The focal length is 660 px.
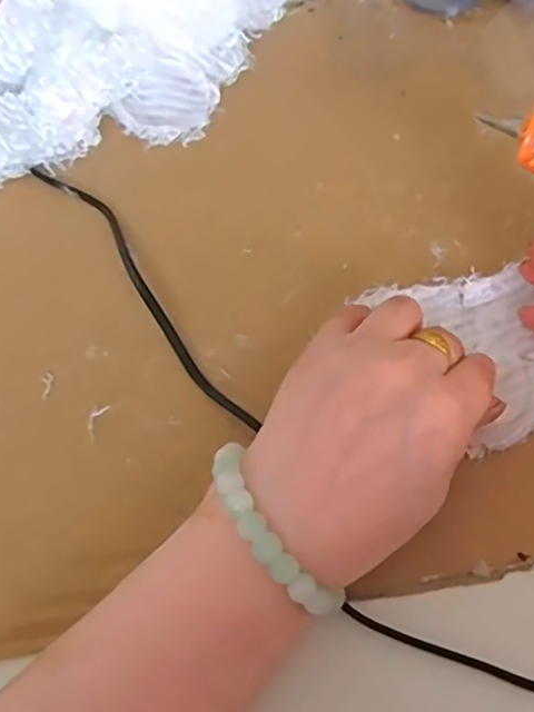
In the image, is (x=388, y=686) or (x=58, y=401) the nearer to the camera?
(x=388, y=686)

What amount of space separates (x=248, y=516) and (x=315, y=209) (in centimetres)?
19.7

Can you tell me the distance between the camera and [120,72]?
391 mm

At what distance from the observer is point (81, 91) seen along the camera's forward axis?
0.385m

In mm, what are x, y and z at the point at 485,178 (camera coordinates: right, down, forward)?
(124, -101, 365)

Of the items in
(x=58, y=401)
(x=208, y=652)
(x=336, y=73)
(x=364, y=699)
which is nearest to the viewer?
(x=208, y=652)

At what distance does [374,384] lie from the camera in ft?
0.771

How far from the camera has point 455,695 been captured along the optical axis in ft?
0.824

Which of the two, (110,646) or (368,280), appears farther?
(368,280)

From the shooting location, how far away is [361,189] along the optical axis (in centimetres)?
37.3

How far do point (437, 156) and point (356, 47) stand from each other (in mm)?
109

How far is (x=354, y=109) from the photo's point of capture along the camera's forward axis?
403mm

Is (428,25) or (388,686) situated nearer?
(388,686)

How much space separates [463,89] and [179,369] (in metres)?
0.255

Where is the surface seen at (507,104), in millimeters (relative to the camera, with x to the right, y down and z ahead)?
(151, -157, 400)

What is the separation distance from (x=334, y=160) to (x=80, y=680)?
0.948 feet

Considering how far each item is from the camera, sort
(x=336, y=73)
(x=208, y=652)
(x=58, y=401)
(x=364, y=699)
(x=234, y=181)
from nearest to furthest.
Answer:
(x=208, y=652) < (x=364, y=699) < (x=58, y=401) < (x=234, y=181) < (x=336, y=73)

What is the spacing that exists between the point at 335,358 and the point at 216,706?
129mm

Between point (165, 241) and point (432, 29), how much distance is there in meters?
0.241

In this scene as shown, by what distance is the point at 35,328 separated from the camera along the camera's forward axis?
0.342 metres

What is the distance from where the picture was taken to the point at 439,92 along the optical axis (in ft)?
1.342

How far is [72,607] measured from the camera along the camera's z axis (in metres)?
0.281

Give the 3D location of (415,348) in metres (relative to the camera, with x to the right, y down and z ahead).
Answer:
(0.057, -0.003, 0.249)
